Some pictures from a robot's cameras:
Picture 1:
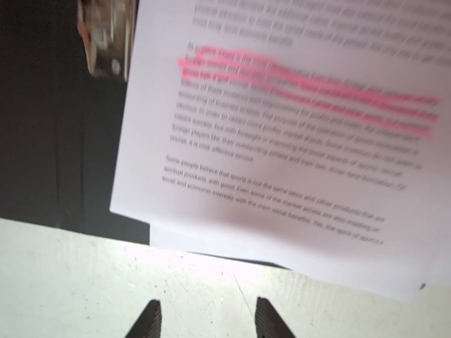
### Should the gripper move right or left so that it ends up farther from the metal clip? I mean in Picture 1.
Right.

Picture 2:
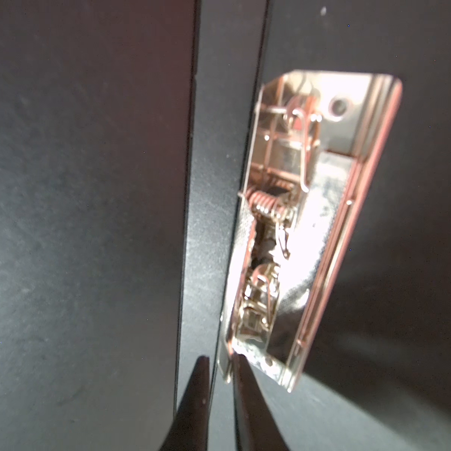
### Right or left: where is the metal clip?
Right.

